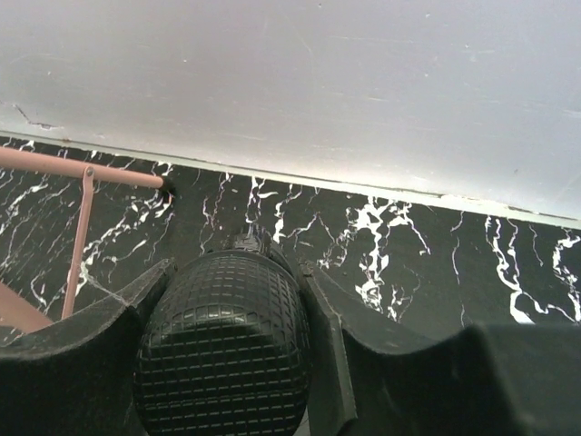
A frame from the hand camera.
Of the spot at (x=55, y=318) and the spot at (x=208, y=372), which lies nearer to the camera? the spot at (x=208, y=372)
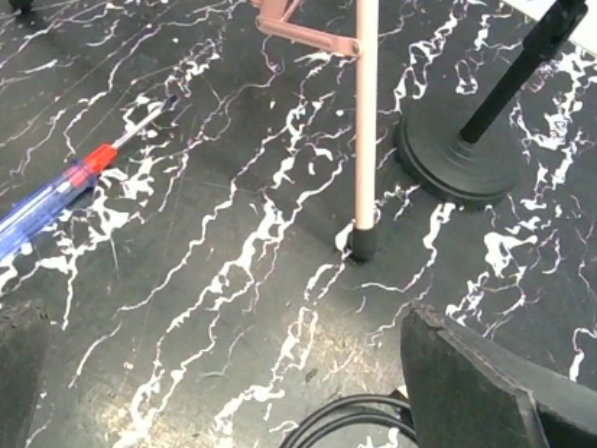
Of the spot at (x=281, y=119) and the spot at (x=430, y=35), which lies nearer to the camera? the spot at (x=281, y=119)
